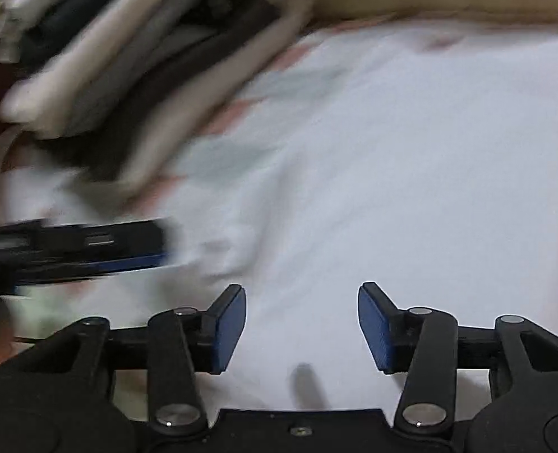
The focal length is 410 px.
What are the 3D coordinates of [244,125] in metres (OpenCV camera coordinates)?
(-0.041, -0.117, 0.477)

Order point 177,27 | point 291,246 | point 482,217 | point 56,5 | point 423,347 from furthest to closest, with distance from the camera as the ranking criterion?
point 177,27, point 56,5, point 291,246, point 482,217, point 423,347

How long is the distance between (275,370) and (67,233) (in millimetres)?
148

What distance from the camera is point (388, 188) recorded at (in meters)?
0.30

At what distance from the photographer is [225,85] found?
0.52 metres

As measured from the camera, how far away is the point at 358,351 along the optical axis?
0.23 meters

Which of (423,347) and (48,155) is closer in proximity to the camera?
(423,347)

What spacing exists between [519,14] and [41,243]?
1.643 ft

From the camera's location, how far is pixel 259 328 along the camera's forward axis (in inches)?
10.98

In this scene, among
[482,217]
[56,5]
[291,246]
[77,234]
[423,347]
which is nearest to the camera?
[423,347]

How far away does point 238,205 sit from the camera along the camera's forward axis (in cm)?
38.8

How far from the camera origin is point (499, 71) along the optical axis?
330 mm

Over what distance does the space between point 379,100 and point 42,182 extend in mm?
635

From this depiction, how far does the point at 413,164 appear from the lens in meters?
0.31

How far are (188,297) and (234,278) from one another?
0.149 feet

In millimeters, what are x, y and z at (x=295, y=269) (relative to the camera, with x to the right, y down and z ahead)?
(12, 31, 297)

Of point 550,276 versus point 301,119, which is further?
point 301,119

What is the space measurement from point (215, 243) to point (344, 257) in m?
0.13

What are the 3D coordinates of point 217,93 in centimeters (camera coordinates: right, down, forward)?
(-8.1, -17.2, 52.0)

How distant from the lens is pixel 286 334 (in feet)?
0.87

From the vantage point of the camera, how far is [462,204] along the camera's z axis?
0.26m

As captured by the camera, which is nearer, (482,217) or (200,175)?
(482,217)

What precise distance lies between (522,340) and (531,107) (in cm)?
28.2
